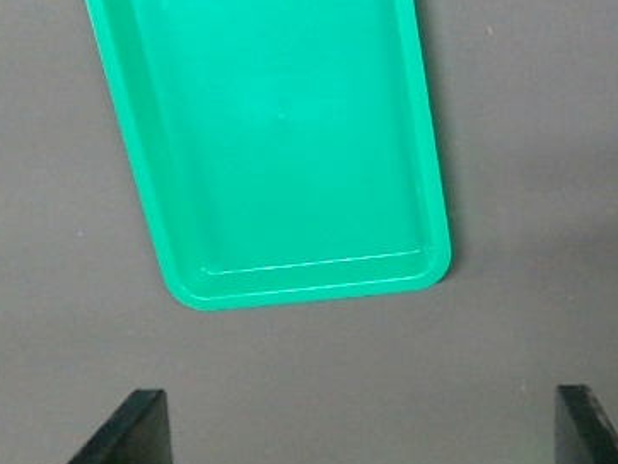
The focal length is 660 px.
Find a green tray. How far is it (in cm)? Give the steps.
Pixel: (255, 28)
Edge pixels: (123, 137), (423, 79)
Size in the image = √((423 − 123)² + (137 − 79)²) = 306 px
True size ≈ 26.0 cm
Depth = focal length × true size / size in the image = 660 × 26.0 / 306 = 56.1 cm
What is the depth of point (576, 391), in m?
0.143
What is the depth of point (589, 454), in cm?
12.1
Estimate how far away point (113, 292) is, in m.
0.640
